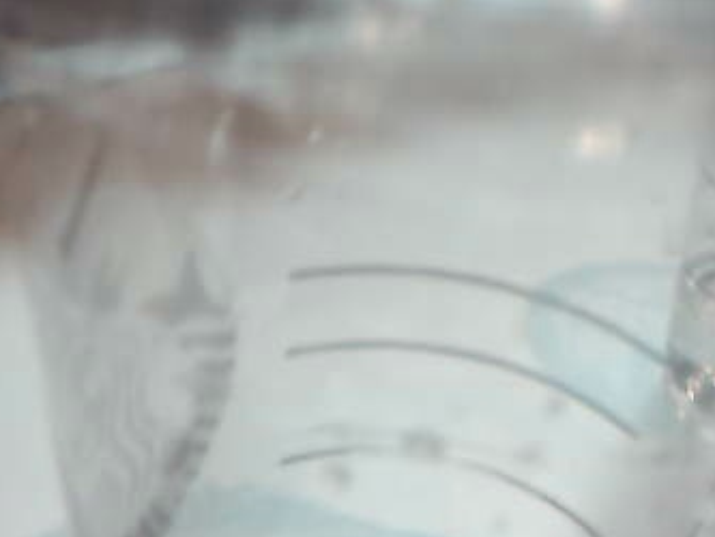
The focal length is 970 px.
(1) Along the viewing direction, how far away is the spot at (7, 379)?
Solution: Approximately 252 mm.
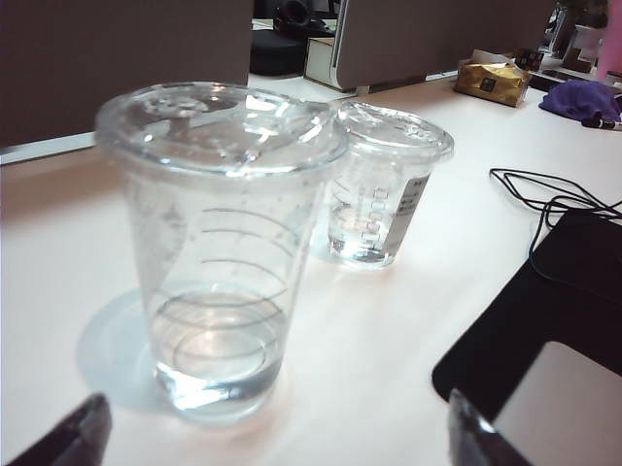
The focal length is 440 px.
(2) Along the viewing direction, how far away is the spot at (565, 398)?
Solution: Approximately 241 mm.
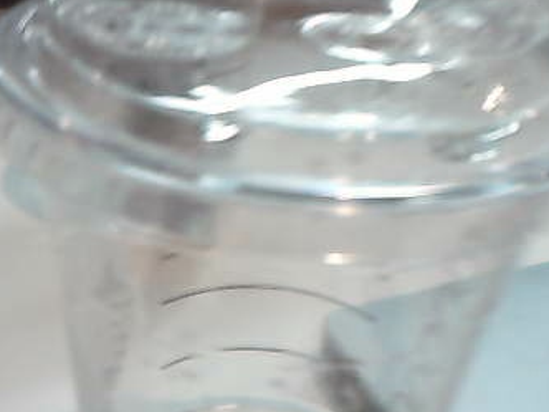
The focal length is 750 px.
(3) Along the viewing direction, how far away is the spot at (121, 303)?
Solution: Approximately 295 mm.
